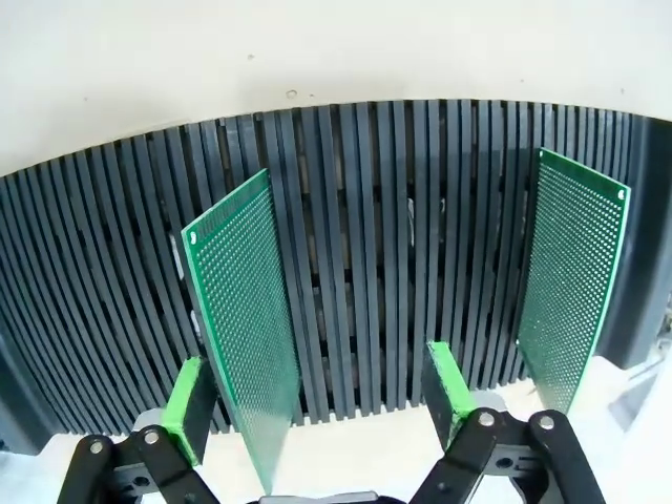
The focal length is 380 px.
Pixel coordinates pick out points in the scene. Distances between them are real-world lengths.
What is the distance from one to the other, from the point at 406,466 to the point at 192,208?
0.262 meters

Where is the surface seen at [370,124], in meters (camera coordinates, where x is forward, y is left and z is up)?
(0.157, -0.014, 0.059)

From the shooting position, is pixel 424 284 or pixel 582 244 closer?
pixel 582 244

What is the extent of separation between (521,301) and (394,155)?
115mm

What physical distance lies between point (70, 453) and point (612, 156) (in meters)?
0.451

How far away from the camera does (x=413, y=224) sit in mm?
179

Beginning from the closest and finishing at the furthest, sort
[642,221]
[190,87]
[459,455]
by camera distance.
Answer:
[459,455], [190,87], [642,221]

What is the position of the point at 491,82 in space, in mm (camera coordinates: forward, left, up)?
(171, -80, 93)

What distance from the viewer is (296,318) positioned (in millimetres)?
186

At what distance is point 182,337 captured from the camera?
0.597 ft

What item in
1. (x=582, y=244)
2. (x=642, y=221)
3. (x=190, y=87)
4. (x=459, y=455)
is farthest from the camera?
(x=642, y=221)

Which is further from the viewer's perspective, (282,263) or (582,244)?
(282,263)

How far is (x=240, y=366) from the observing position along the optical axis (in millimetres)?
125

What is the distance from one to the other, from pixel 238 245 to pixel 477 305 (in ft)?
0.438

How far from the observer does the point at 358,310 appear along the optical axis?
18.9cm

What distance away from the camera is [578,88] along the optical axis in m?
0.176

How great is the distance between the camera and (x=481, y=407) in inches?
3.85

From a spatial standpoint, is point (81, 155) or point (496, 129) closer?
point (81, 155)

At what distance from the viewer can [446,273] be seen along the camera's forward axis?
0.614 feet

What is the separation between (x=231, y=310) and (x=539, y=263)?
0.154 meters

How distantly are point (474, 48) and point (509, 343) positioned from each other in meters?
0.169

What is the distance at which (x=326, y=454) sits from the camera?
262 millimetres

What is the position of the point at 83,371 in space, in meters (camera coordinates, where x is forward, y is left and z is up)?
(0.181, 0.148, -0.064)
